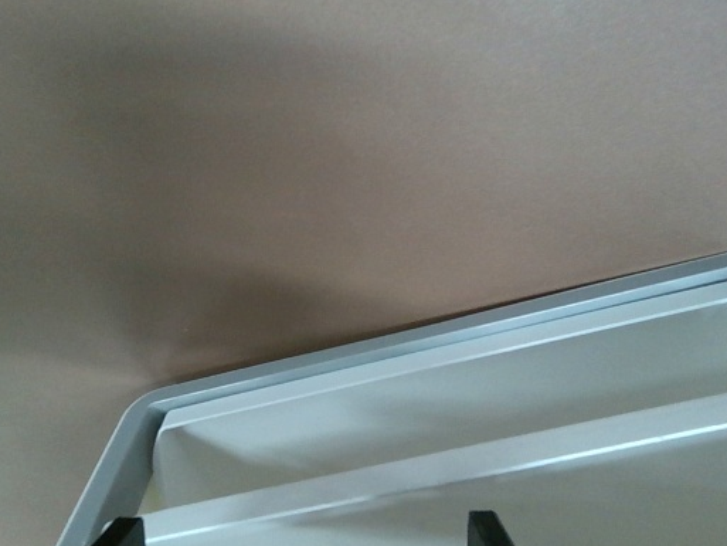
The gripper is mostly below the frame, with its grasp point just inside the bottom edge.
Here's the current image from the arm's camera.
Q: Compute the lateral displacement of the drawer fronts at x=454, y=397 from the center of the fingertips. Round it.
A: 0.05 m to the right.
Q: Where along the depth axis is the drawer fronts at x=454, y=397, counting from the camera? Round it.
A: Approximately 0.22 m.
